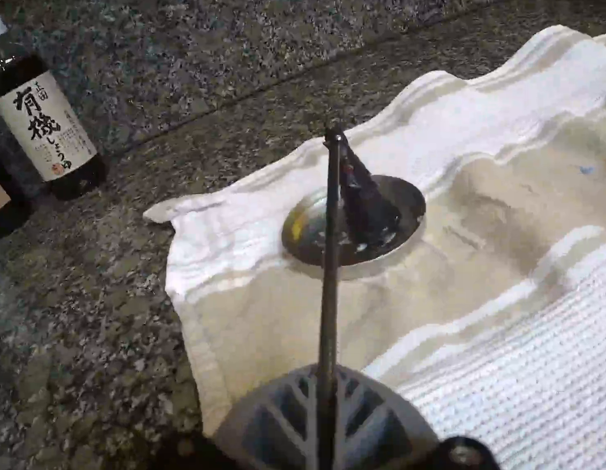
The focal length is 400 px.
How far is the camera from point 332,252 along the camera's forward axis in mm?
137

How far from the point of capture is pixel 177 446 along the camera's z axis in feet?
0.260

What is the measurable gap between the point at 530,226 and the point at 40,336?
0.298 metres

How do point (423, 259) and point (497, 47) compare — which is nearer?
point (423, 259)

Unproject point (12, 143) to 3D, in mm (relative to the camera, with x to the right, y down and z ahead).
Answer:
(-351, -113, 456)

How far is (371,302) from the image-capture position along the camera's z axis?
0.181 metres

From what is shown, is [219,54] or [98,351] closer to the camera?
[98,351]

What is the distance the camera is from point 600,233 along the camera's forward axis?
0.524 feet

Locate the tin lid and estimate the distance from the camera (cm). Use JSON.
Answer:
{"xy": [398, 216], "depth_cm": 21.0}

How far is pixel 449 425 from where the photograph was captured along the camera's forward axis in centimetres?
12.2

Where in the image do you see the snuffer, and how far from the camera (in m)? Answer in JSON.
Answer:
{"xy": [331, 285], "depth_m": 0.126}

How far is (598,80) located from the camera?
290 mm

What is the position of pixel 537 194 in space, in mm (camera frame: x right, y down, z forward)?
(126, -23, 205)

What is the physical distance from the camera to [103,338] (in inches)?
8.87

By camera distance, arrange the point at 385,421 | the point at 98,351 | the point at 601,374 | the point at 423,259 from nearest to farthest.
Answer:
the point at 385,421 < the point at 601,374 < the point at 423,259 < the point at 98,351

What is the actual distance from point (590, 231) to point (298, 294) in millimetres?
138

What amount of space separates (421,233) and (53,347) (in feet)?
0.752

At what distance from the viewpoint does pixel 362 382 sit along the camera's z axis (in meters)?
0.101

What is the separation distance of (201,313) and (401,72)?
0.367 m
